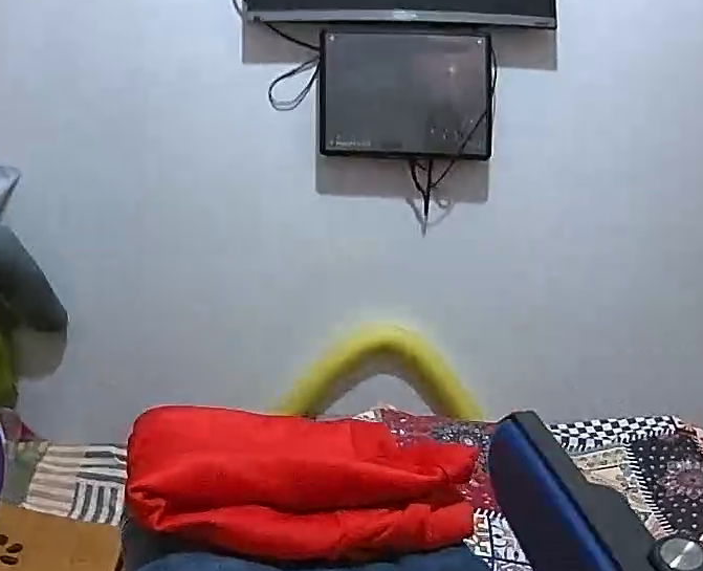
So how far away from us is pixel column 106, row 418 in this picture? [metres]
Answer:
around 1.66 meters
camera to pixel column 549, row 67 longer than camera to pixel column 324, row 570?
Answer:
yes
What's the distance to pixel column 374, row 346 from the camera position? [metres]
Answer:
around 1.56 meters
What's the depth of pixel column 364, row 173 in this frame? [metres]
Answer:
around 1.48 meters
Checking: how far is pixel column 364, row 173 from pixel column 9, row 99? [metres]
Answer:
around 0.94 meters
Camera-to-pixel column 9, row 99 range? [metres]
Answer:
around 1.45 meters
